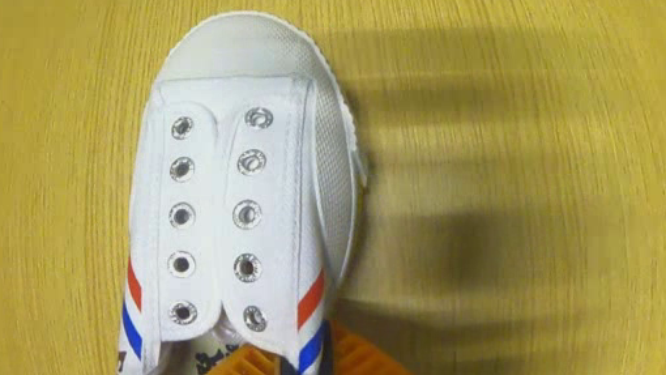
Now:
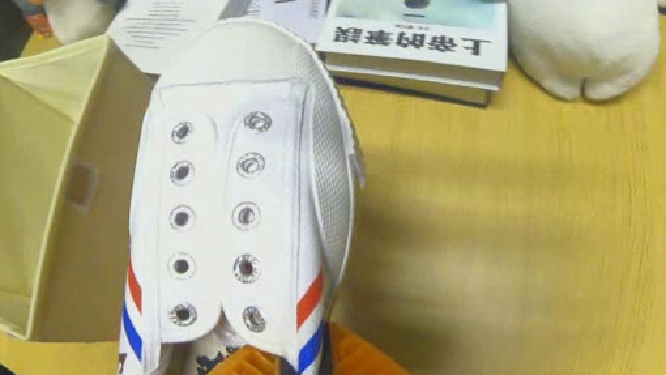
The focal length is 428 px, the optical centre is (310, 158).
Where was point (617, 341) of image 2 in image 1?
[526, 254]
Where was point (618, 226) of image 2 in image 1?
[471, 53]
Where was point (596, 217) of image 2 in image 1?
[424, 44]
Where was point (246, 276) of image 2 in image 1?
moved
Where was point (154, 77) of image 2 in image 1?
out of view
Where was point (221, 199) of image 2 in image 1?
moved
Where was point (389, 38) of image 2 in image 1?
out of view
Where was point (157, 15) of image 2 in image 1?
out of view
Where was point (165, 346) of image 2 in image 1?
on the gripper
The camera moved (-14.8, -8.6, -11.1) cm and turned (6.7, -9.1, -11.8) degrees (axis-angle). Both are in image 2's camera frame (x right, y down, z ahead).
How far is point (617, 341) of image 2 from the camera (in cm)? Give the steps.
Match in image 1: (526, 254)
Lens distortion: too large to triangulate
Depth by eye: about 26.0 cm
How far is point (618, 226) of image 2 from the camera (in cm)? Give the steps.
Match in image 1: (471, 53)
Lens distortion: too large to triangulate
Depth by eye: about 30.2 cm
